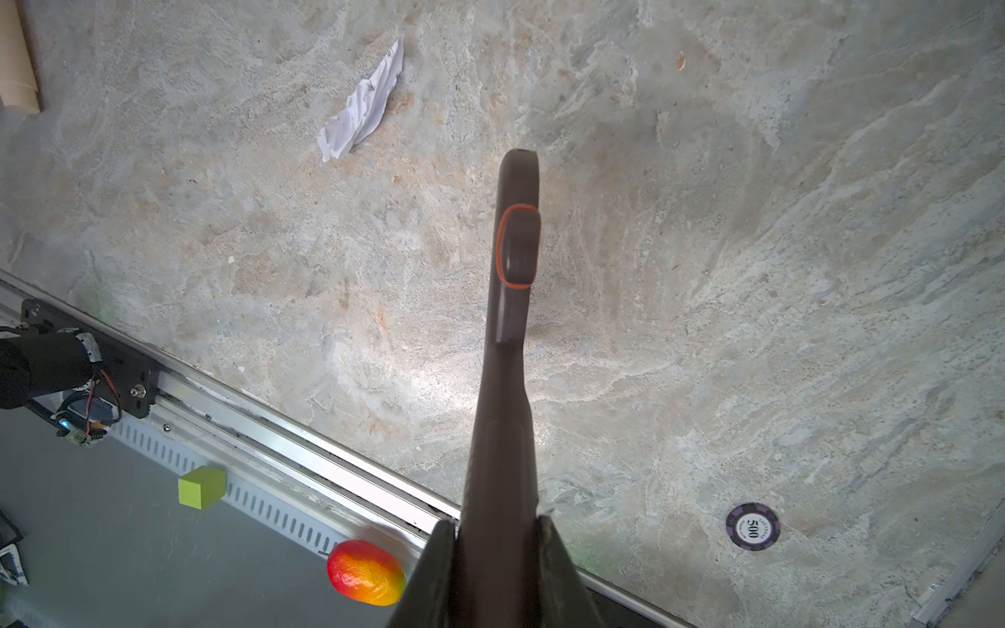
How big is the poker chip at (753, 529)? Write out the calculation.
Physical span: about 4.0 cm
Edges: (747, 503), (758, 550)
Apparent span = sqrt((758 - 747)^2 + (550 - 503)^2) = 48 px
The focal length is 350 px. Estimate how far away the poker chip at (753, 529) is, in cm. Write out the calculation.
Distance from the camera = focal length * physical span / apparent span = 350 * 4.0 / 48 = 29.2 cm
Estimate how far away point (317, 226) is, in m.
0.347
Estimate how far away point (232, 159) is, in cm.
35.6
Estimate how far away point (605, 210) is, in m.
0.290
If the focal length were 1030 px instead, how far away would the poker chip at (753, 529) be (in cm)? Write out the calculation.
Distance from the camera = focal length * physical span / apparent span = 1030 * 4.0 / 48 = 85.8 cm
